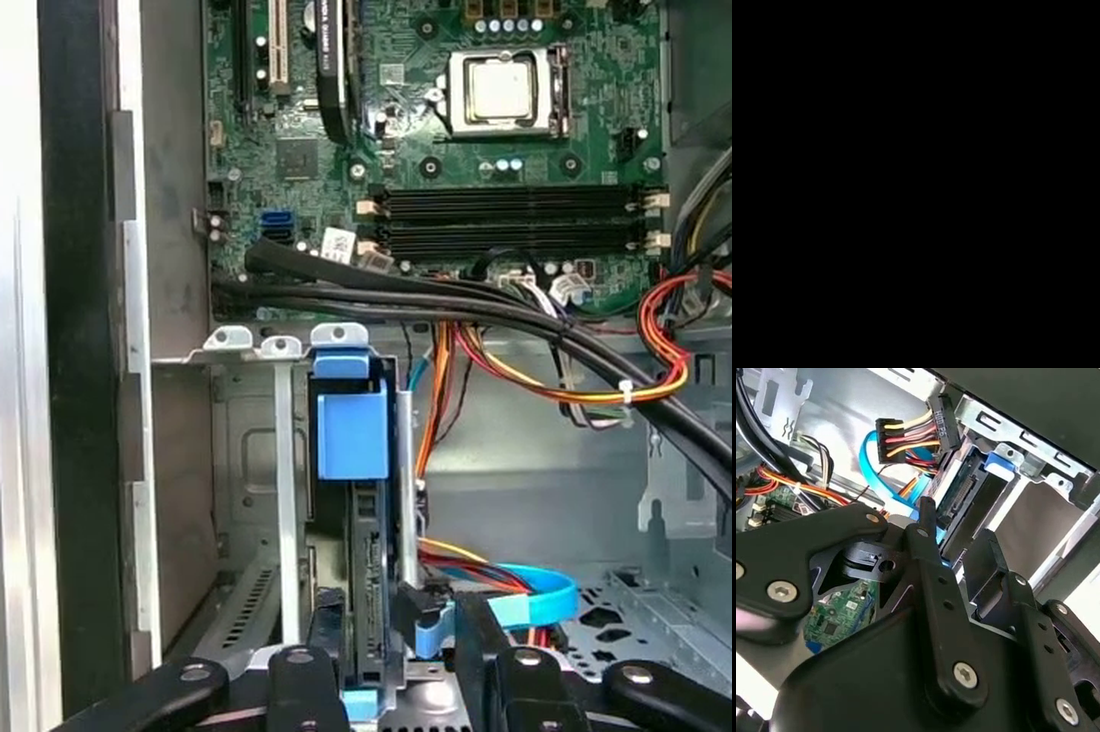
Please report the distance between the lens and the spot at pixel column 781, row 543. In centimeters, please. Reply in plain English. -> I'd say 8.1 centimetres.
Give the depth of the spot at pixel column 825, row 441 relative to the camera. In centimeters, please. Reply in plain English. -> About 31.4 centimetres.
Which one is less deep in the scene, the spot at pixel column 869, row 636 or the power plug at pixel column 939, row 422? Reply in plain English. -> Should be the spot at pixel column 869, row 636.
